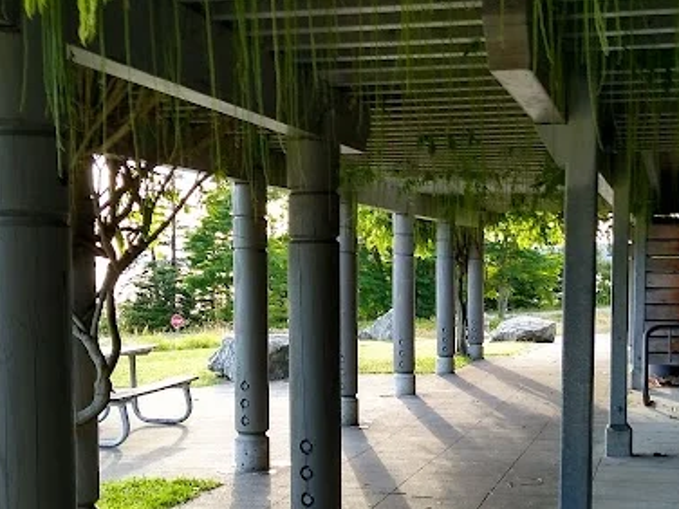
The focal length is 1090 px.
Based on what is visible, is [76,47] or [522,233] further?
[522,233]

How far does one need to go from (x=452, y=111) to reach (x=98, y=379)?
2.94 m

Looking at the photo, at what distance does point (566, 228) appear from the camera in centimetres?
609

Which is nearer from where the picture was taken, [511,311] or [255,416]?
[255,416]

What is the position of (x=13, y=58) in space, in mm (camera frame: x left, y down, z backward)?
(998, -596, -3447)

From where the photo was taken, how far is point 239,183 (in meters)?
9.85

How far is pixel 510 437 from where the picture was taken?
1248cm

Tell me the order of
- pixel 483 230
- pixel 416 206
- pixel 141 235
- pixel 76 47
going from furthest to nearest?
pixel 483 230
pixel 416 206
pixel 141 235
pixel 76 47

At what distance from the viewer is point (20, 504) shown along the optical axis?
343 centimetres

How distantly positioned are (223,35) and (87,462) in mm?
3260

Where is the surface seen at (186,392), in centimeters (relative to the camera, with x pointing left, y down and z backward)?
(200, 182, -1431)

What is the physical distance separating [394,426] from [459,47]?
8655 mm

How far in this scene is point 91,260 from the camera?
6.90 metres

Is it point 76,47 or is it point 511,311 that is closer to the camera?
point 76,47

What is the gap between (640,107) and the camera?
7415 millimetres

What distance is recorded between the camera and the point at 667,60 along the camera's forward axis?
5439 millimetres

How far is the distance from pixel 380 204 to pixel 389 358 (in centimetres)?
1012

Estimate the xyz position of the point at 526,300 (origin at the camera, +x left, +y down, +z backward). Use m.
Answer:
(-7.91, 1.96, -45.90)

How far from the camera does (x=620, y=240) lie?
35.0 feet

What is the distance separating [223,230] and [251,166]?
1191 inches

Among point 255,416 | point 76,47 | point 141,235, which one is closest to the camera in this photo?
point 76,47

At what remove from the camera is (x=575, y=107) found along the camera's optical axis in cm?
592

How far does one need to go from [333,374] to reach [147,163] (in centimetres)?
172
